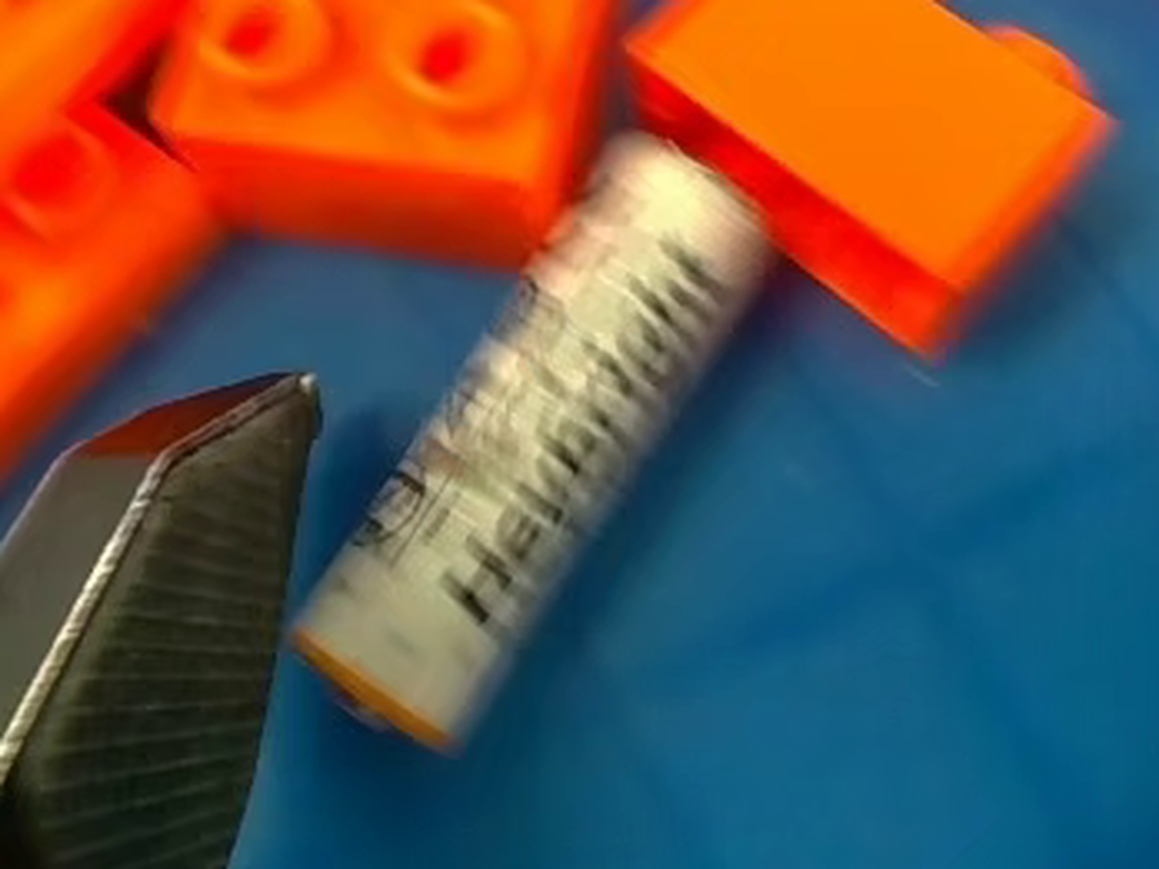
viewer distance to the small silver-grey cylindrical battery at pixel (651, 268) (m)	0.10
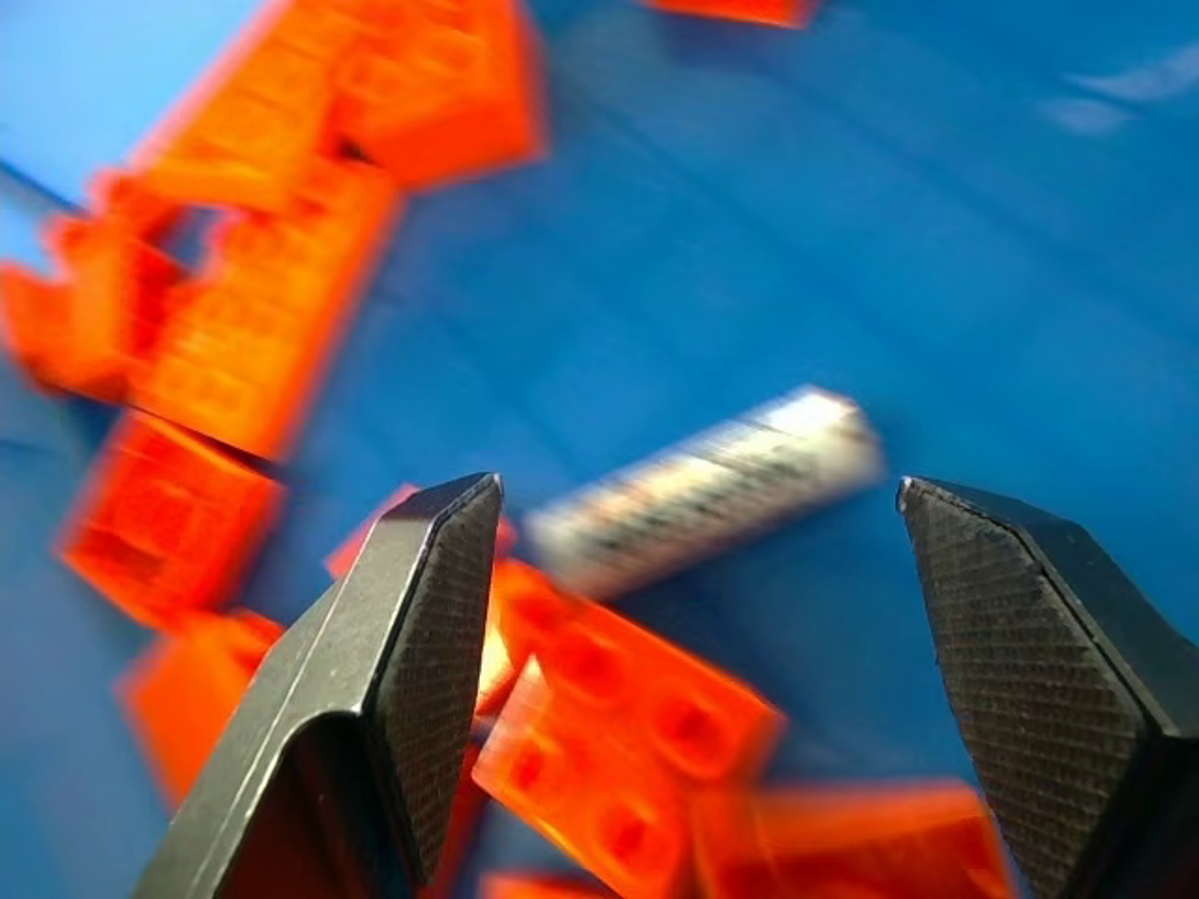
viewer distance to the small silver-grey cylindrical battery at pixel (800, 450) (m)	0.11
